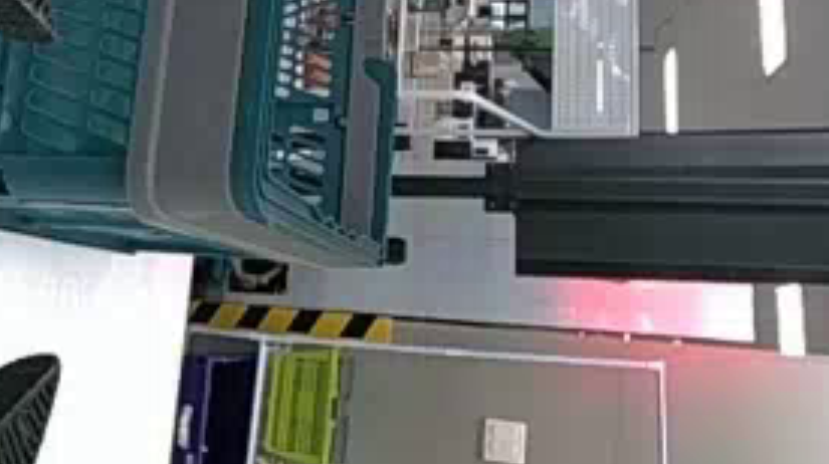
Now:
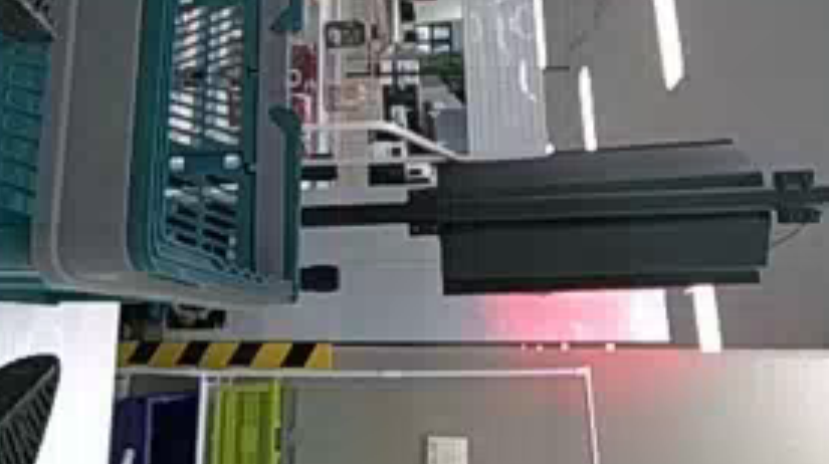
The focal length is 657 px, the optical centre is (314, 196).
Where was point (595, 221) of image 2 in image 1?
[687, 208]
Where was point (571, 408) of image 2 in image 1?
[640, 402]
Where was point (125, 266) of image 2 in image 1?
[224, 205]
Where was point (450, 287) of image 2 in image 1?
[523, 268]
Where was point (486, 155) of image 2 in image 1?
[570, 132]
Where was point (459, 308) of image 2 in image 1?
[527, 290]
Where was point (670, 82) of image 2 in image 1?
[769, 69]
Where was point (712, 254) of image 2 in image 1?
[820, 251]
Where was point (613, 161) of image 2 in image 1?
[717, 144]
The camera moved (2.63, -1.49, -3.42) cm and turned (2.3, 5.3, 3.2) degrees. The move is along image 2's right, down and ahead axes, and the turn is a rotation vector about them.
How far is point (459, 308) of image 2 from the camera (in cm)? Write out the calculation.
In image 1: (527, 290)
Lens distortion: small
Corrected for the turn = (527, 290) rotated by (-2.3, -5.3, -3.2) degrees = (468, 304)
Disparity in x = 468 - 459 = 9 px, too small to triangulate
Depth: about 219.9 cm
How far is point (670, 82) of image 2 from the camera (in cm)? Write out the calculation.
In image 1: (769, 69)
Lens distortion: small
Corrected for the turn = (769, 69) rotated by (-2.3, -5.3, -3.2) degrees = (675, 81)
Disparity in x = 675 - 670 = 5 px, too small to triangulate
Depth: about 404.3 cm
